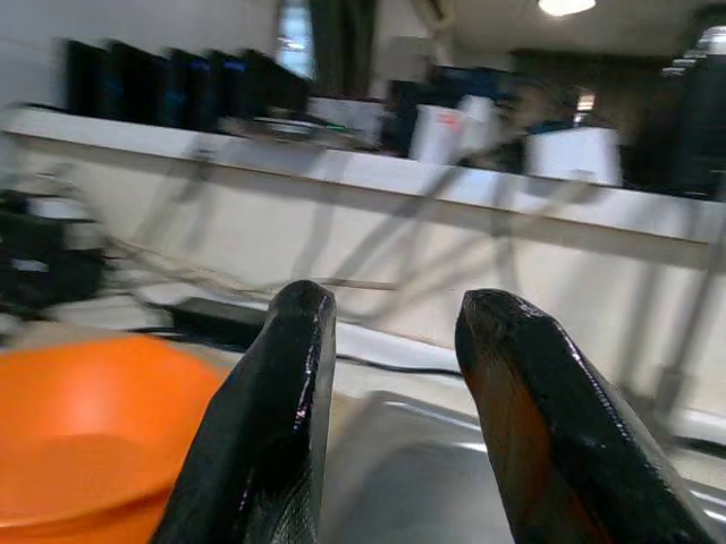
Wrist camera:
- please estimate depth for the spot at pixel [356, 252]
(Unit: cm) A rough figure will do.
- 53 centimetres
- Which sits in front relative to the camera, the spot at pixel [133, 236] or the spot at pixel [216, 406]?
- the spot at pixel [216, 406]
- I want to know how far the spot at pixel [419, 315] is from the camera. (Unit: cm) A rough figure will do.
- 52 centimetres
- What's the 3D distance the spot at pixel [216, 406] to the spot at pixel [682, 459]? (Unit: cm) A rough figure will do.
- 51 centimetres
